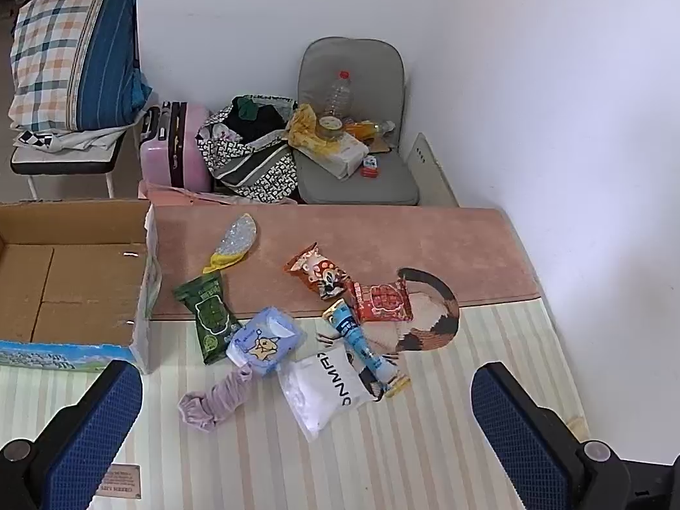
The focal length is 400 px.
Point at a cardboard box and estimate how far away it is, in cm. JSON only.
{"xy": [50, 285], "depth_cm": 56.2}
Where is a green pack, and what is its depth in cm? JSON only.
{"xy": [202, 294], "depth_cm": 57.9}
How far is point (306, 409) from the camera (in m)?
0.493
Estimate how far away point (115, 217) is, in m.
0.587
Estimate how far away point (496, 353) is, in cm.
62.6
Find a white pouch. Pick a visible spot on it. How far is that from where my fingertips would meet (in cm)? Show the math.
Where the fingertips would meet: pixel (307, 359), depth ≈ 12.9 cm
White pouch: pixel (320, 384), depth ≈ 50.3 cm
Forward = object depth − fingertip depth = 50.3 − 12.9 = 37.4 cm
Right of the fingertips ≈ 2.0 cm
Down from the fingertips ≈ 14.0 cm
Straight-line distance = √(forward² + right² + down²) = √(37.4² + 2.0² + 14.0²) = 40.0 cm
